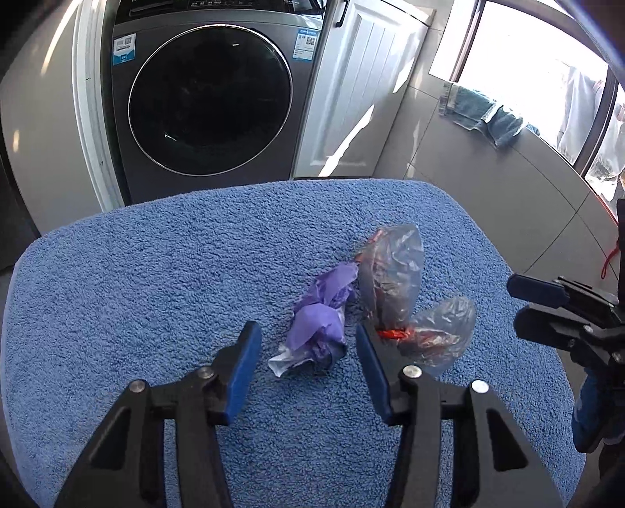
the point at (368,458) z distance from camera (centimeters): 10
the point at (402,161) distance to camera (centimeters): 89
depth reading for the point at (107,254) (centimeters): 14
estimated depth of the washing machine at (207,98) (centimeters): 49
